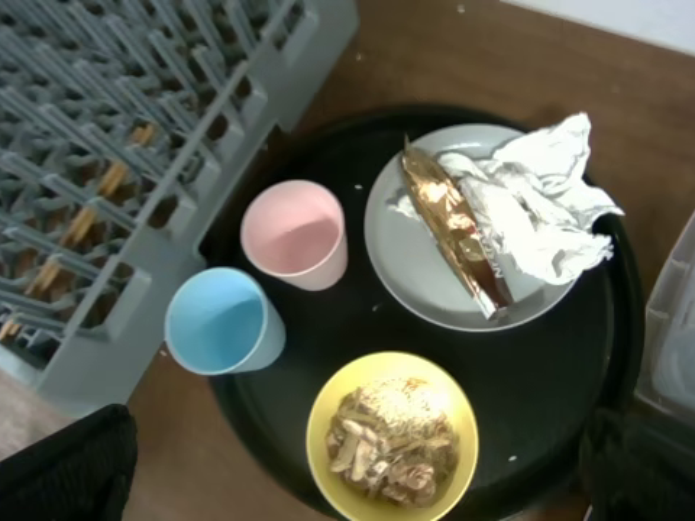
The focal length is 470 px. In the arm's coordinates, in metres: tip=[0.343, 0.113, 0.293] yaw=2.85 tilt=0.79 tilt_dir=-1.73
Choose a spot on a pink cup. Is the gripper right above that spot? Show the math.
Pink cup: at (294, 240)
Where the gripper would land: (406, 431)
Gap right in the picture ~ -0.089 m
Gap up in the picture ~ 0.149 m
Picture right, in the arm's axes = (cos(yaw), sin(yaw)) = (cos(2.85), sin(2.85)) = (-0.958, 0.287)
Picture up, in the arm's axes = (-sin(yaw), cos(yaw)) = (-0.287, -0.958)
Move = gap right * picture right + gap up * picture up = -0.089 * (-0.958, 0.287) + 0.149 * (-0.287, -0.958) = (0.042, -0.168) m
New position = tip + move = (0.343, 0.113) + (0.042, -0.168) = (0.385, -0.055) m
Length of the move = sqrt(0.042**2 + (-0.168)**2) = 0.173 m
Lined up (within 0.02 m)? 0.173 >= 0.02, so no
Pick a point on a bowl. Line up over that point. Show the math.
Bowl: at (381, 366)
Where the gripper would land: (406, 431)
Gap right in the picture ~ -0.018 m
Gap up in the picture ~ 0.047 m
Picture right, in the arm's axes = (cos(yaw), sin(yaw)) = (cos(2.85), sin(2.85)) = (-0.958, 0.287)
Picture up, in the arm's axes = (-sin(yaw), cos(yaw)) = (-0.287, -0.958)
Move = gap right * picture right + gap up * picture up = -0.018 * (-0.958, 0.287) + 0.047 * (-0.287, -0.958) = (0.004, -0.050) m
New position = tip + move = (0.343, 0.113) + (0.004, -0.050) = (0.347, 0.063) m
Length of the move = sqrt(0.004**2 + (-0.050)**2) = 0.050 m
Lined up already (within 0.02 m)? 0.050 >= 0.02, so no
